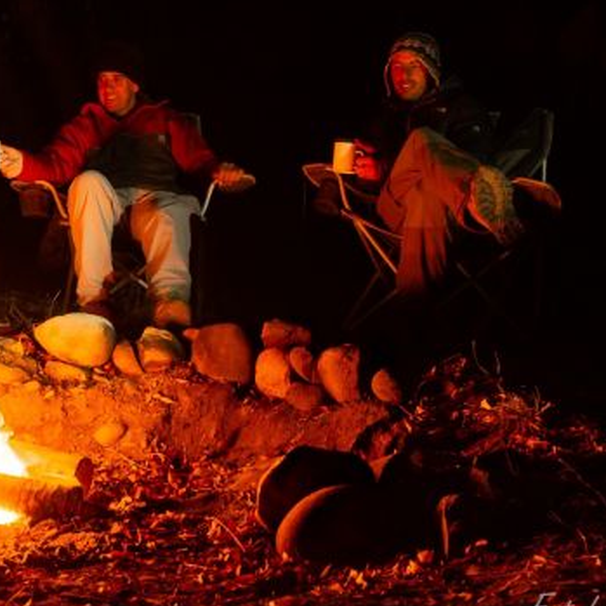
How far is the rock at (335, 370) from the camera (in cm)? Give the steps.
Edge pixels: (341, 344), (341, 404)
True span ≈ 22.5 cm
Apparent span = 404 − 344 = 60 px
Focal length ≈ 1060 px
Distance from the camera = focal length × true span / apparent span = 1060 × 22.5 / 60 = 397.5 cm
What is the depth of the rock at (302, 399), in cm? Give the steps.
Edge pixels: (284, 397), (325, 398)
True span ≈ 15.7 cm
Apparent span = √((325 − 284)² + (398 − 397)²) = 41 px
Distance from the camera = focal length × true span / apparent span = 1060 × 15.7 / 41 = 405.9 cm
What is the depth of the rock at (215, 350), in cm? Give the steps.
Edge pixels: (189, 354), (253, 354)
True span ≈ 25.6 cm
Apparent span = 253 − 189 = 64 px
Distance from the camera = focal length × true span / apparent span = 1060 × 25.6 / 64 = 424.0 cm
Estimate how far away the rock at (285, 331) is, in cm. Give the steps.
Edge pixels: (259, 332), (311, 335)
True span ≈ 20.7 cm
Apparent span = √((311 − 259)² + (335 − 332)²) = 52 px
Distance from the camera = focal length × true span / apparent span = 1060 × 20.7 / 52 = 422.0 cm
